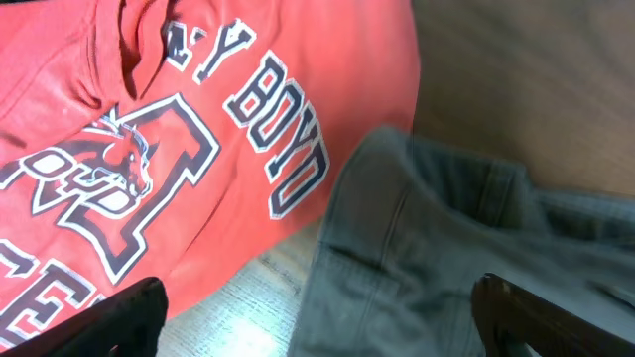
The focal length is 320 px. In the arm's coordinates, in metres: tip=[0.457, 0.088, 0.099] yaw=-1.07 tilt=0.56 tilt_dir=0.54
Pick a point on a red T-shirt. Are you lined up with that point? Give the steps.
Red T-shirt: at (157, 188)
Spot straight below the gripper: (322, 252)
Error right in the image ≈ -0.101 m
Error up in the image ≈ 0.037 m
Image right, in the arm's axes = (cos(yaw), sin(yaw)) = (cos(-1.07), sin(-1.07)) = (0.480, -0.877)
Image up, in the arm's axes = (-sin(yaw), cos(yaw)) = (0.877, 0.480)
Move = error right × image right + error up × image up = -0.101 × (0.480, -0.877) + 0.037 × (0.877, 0.480) = (-0.016, 0.106) m
Target = tip + move = (0.457, 0.088) + (-0.016, 0.106) = (0.441, 0.194) m
Length of the move = √((-0.016)² + 0.106²) = 0.107 m
Lined up (within 0.02 m)? 0.107 ≥ 0.02, so no
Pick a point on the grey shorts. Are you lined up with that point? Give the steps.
Grey shorts: at (440, 218)
Spot straight below the gripper: (322, 252)
Error right in the image ≈ 0.072 m
Error up in the image ≈ 0.021 m
Image right, in the arm's axes = (cos(yaw), sin(yaw)) = (cos(-1.07), sin(-1.07)) = (0.480, -0.877)
Image up, in the arm's axes = (-sin(yaw), cos(yaw)) = (0.877, 0.480)
Move = error right × image right + error up × image up = 0.072 × (0.480, -0.877) + 0.021 × (0.877, 0.480) = (0.053, -0.053) m
Target = tip + move = (0.457, 0.088) + (0.053, -0.053) = (0.510, 0.035) m
Length of the move = √(0.053² + (-0.053)²) = 0.075 m
Lined up (within 0.02 m)? 0.075 ≥ 0.02, so no
